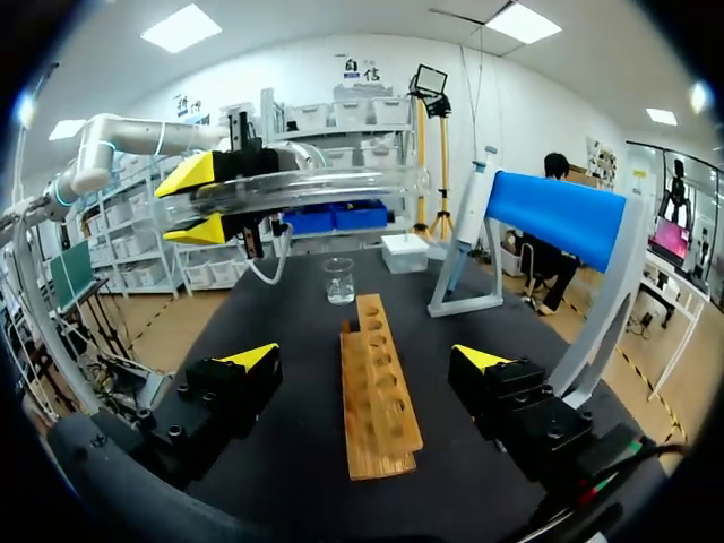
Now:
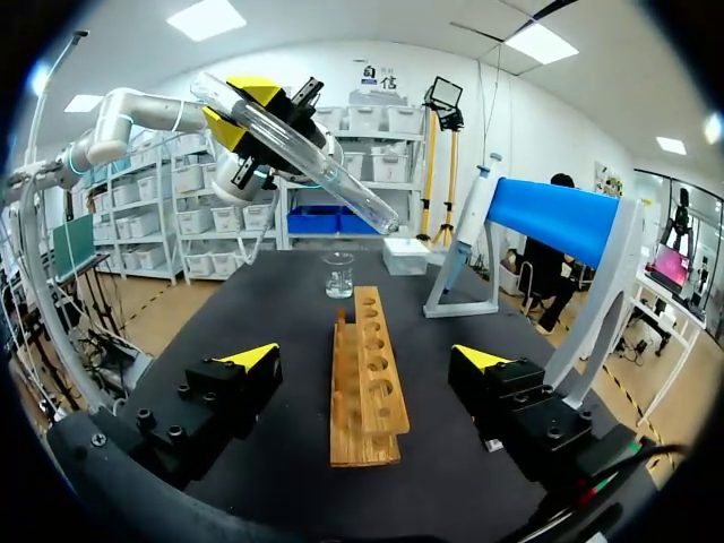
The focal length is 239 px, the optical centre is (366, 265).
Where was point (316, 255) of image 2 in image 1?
[315, 260]
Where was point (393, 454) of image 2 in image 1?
[408, 463]
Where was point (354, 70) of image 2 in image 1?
[336, 65]
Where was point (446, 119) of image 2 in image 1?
[433, 106]
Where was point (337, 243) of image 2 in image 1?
[335, 240]
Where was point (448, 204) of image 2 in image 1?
[443, 191]
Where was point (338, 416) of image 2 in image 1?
[353, 433]
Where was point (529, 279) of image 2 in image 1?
[531, 261]
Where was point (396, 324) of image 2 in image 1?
[401, 327]
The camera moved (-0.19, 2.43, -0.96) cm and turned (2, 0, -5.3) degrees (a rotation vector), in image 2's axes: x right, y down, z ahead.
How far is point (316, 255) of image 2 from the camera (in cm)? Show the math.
Match in image 1: (315, 260)
Lens distortion: small
With the camera's turn undone = (315, 260) rotated by (-2, 0, 5.3) degrees = (315, 264)
Disparity in y = 264 - 255 = 9 px, too small to triangulate
Estimated depth: about 75.6 cm
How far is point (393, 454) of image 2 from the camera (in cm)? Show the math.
Match in image 1: (408, 463)
Lens distortion: too large to triangulate
Estimated depth: about 17.7 cm
